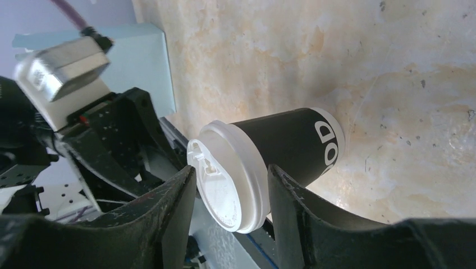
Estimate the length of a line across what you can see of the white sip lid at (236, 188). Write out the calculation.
Actual size ≈ 8.2 cm
Endpoints: (210, 123), (253, 230)
Size in pixels = √((253 - 210)² + (230 - 123)²) = 115 px
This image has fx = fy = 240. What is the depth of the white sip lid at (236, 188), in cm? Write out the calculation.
Distance = focal length · actual size / size in pixels = 240 · 8.2 / 115 = 17.1 cm
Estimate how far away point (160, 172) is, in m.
0.26
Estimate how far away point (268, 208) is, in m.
0.17
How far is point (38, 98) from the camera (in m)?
0.18
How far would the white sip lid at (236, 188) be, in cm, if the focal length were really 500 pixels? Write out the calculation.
Distance = focal length · actual size / size in pixels = 500 · 8.2 / 115 = 35.7 cm
